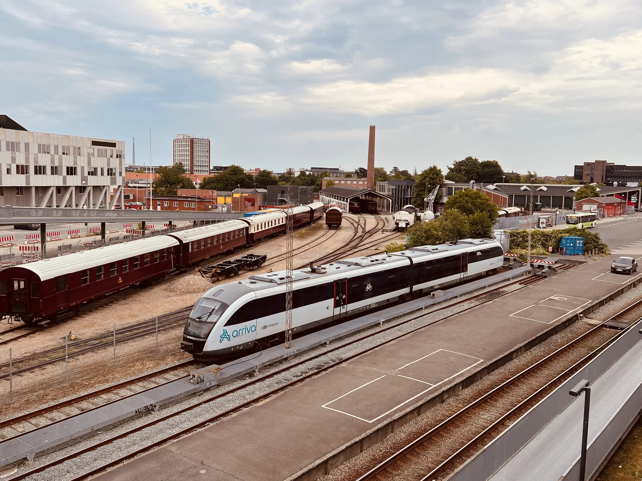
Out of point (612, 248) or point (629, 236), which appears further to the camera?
point (629, 236)

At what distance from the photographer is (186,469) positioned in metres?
14.1

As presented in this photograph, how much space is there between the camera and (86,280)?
30.2m

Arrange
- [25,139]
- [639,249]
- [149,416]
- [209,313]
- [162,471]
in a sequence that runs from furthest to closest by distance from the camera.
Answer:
[25,139] → [639,249] → [209,313] → [149,416] → [162,471]

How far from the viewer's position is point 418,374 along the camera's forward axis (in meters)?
21.5

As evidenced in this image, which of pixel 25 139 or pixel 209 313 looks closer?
pixel 209 313

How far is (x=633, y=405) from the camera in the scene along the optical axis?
18032 millimetres

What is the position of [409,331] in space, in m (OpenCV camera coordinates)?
(4.79, 4.93, 27.78)

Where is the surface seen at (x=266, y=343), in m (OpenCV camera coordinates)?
(-2.52, 4.79, 23.63)

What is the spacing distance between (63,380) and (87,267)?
34.4ft

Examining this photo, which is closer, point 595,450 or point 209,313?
point 595,450

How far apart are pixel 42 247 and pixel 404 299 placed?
105ft

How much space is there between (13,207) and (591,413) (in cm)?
4387

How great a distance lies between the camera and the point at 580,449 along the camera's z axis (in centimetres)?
1567

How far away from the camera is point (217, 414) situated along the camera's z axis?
57.5ft

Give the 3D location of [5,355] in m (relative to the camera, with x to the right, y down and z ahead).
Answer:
(-15.12, 5.52, 24.37)

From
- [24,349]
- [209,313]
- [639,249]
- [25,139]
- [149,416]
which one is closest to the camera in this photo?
[149,416]

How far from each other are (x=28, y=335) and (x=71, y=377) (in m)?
7.94

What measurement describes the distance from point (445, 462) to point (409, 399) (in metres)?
4.20

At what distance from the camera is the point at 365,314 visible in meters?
30.3

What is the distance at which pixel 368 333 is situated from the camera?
2718 centimetres

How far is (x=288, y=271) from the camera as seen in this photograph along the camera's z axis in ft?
81.8

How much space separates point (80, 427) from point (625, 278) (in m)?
44.9
